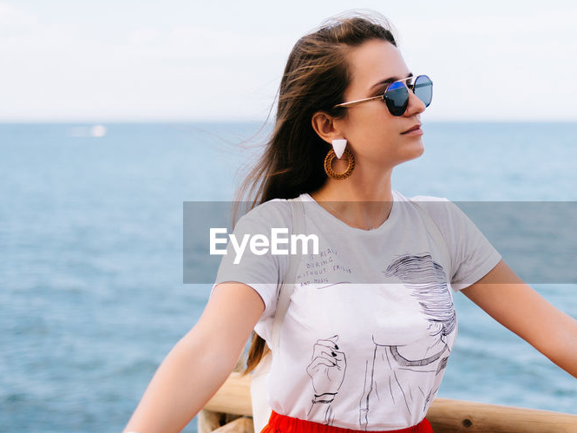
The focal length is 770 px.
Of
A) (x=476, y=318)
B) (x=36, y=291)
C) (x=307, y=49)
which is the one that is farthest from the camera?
(x=36, y=291)

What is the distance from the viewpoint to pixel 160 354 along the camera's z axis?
16.4m

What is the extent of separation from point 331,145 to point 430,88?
290 mm

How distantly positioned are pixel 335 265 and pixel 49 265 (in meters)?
28.1

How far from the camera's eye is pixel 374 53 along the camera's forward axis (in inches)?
75.0

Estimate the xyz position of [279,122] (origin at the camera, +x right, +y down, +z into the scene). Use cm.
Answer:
(-2, -24, 199)

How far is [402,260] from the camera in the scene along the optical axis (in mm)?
1806

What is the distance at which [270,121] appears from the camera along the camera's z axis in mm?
2098

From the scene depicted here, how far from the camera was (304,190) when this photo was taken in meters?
1.99

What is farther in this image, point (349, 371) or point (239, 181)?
point (239, 181)

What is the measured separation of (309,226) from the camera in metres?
1.79

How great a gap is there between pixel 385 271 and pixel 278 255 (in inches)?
10.6

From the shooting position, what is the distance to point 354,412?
5.42 feet

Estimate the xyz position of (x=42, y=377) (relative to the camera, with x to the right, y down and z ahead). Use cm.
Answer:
(-474, 313, 1518)

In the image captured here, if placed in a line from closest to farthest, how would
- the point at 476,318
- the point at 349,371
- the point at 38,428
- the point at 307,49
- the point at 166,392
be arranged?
the point at 166,392 → the point at 349,371 → the point at 307,49 → the point at 38,428 → the point at 476,318

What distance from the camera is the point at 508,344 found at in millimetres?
14751

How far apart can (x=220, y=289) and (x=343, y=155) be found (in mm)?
530

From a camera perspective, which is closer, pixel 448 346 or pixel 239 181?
pixel 448 346

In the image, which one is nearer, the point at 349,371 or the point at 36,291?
the point at 349,371

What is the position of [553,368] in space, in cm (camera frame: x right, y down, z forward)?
(459, 263, 1294)

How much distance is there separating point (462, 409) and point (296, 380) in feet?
1.70

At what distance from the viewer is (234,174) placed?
221 cm

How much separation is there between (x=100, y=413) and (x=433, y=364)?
39.8ft
